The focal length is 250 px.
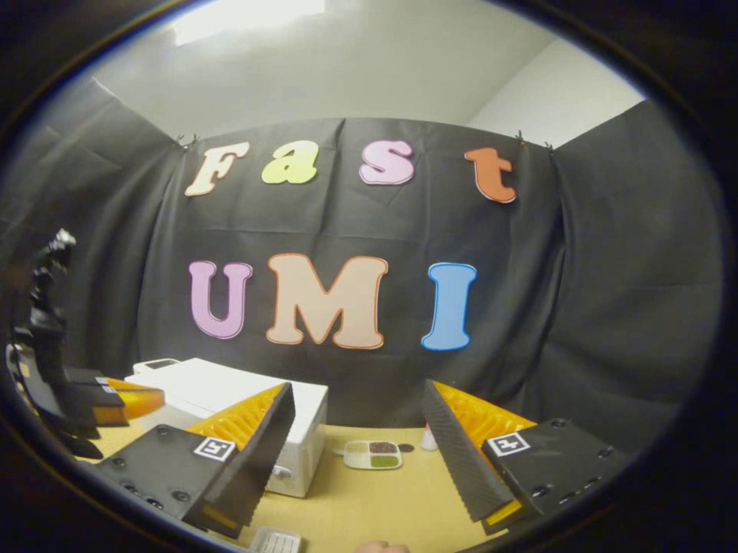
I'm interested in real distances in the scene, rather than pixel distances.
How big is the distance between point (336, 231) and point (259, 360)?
536mm

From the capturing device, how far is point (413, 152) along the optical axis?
808 mm

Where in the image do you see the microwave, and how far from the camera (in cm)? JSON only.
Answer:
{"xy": [210, 388], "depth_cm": 40.1}

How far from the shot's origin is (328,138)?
2.695 feet

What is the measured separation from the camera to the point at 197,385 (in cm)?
39.4

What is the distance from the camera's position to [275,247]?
74.6cm

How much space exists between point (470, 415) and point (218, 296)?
83.2 centimetres

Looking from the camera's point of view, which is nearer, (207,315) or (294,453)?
(294,453)

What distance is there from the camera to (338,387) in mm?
686

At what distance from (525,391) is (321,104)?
212.2 cm

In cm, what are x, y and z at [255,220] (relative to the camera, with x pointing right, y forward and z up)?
(-38.7, 76.1, 22.3)

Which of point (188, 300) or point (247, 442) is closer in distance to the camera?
point (247, 442)

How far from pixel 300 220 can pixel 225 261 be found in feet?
1.002

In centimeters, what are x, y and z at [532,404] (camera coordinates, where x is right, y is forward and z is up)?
(59.5, 61.9, -51.1)

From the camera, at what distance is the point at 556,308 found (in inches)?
26.52

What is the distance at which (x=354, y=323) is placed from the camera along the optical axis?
711mm

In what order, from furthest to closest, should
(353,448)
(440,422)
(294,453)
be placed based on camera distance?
(353,448) > (294,453) > (440,422)

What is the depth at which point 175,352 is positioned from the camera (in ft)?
2.217
